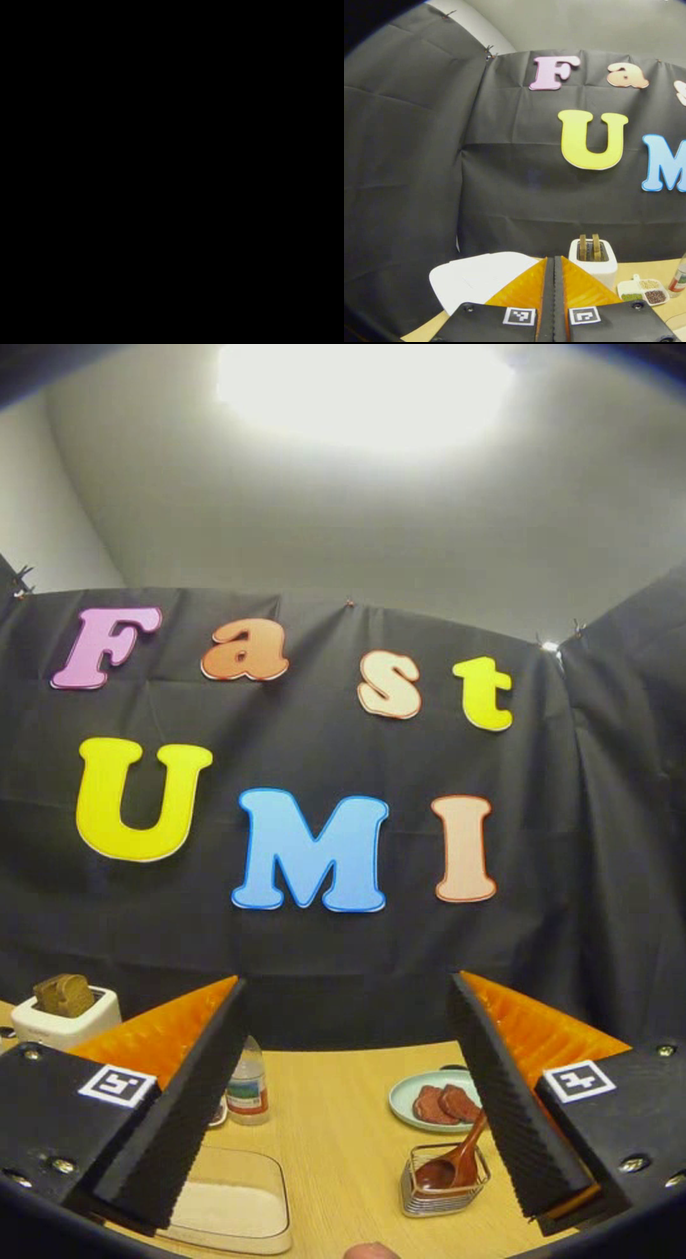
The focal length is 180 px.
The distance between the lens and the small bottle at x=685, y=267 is 21.8 centimeters.
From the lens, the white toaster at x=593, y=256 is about 39.7 centimeters away.
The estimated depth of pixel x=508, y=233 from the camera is 85.7 centimeters.
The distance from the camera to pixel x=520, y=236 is 83.8 centimeters.
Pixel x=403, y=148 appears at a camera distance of 66.0 centimeters.
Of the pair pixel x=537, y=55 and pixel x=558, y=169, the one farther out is pixel x=537, y=55.
